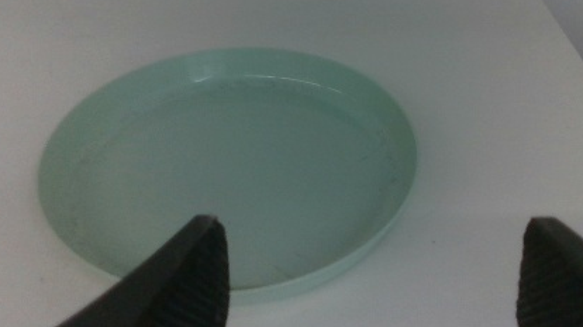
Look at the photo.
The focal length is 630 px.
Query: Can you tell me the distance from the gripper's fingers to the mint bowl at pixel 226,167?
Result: 22.9 centimeters.
